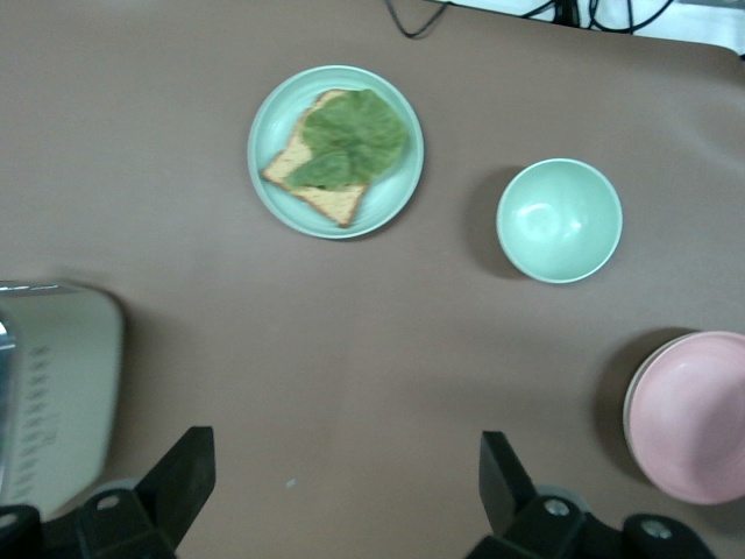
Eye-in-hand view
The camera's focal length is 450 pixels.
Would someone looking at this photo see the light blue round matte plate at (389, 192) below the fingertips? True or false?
False.
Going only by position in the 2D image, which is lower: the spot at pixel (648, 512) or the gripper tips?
In the 2D image, the spot at pixel (648, 512) appears lower than the gripper tips.
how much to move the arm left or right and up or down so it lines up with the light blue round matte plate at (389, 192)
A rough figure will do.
Adjust 25mm to the right and 138mm up.
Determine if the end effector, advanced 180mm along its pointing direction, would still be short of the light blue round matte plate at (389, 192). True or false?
True.
